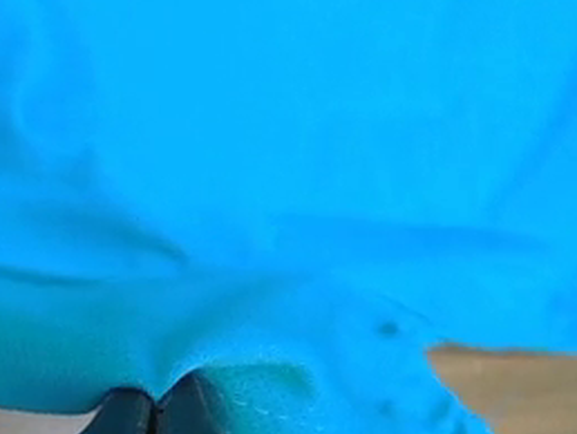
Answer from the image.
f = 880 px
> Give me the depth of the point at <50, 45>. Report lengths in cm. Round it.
I'd say 26 cm.
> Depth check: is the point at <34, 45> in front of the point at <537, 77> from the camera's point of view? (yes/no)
yes
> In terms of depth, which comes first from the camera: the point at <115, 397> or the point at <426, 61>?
The point at <115, 397>, I think.
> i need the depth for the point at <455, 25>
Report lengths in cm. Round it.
Maybe 34 cm.
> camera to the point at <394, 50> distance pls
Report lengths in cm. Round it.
Approximately 33 cm.
